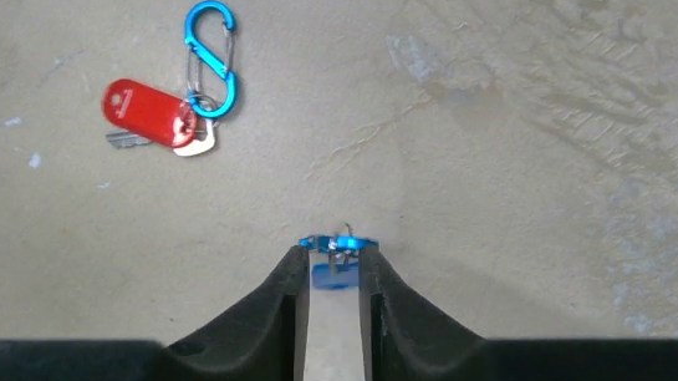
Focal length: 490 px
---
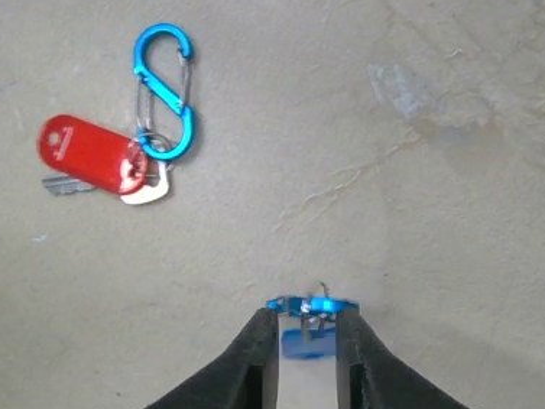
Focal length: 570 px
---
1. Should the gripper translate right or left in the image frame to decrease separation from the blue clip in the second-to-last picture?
Left.
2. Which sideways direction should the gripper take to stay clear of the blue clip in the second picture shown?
Right.
